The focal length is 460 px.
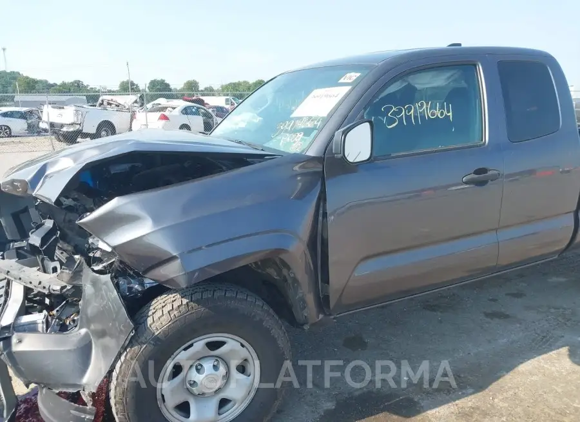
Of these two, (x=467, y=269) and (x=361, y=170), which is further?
(x=467, y=269)

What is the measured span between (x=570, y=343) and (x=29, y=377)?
3478mm

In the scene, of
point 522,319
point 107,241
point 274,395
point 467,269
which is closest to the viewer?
point 107,241

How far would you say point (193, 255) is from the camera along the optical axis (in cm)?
209

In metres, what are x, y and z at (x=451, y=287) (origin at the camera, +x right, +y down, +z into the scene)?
(1.09, 0.52, 3.15)

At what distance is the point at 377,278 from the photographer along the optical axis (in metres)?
2.70

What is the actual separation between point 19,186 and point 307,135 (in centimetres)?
156

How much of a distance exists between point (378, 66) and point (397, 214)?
890 millimetres

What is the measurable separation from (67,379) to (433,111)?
250 cm

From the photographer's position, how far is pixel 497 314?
3.87 meters

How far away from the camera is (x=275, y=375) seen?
245 cm

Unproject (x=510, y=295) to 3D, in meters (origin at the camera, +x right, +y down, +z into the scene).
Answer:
(2.01, 0.77, 4.23)

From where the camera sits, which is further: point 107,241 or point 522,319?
point 522,319

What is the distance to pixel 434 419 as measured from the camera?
261cm

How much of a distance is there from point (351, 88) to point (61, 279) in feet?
6.22

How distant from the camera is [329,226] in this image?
2469mm

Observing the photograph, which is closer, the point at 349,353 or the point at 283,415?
the point at 283,415

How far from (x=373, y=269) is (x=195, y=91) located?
14.9 meters

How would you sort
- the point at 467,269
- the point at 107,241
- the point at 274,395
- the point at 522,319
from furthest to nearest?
the point at 522,319
the point at 467,269
the point at 274,395
the point at 107,241

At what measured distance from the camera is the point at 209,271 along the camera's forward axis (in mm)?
2135

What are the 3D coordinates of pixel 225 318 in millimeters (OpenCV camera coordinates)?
(-312, 518, 2242)

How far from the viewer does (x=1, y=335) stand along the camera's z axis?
2.17m

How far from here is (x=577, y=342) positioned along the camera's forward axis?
3.39 meters
